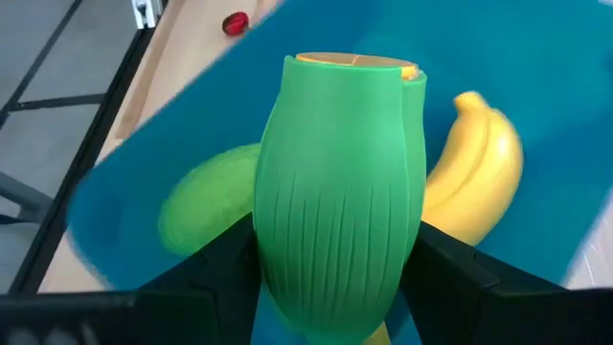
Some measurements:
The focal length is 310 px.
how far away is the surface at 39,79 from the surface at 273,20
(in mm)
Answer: ~2209 millimeters
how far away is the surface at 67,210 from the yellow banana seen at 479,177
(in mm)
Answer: ~243 millimeters
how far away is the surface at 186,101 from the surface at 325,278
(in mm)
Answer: ~89 millimeters
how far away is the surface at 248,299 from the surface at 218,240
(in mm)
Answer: ~17 millimeters
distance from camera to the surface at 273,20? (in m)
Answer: ~0.143 meters
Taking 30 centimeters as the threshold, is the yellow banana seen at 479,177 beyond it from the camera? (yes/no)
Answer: no
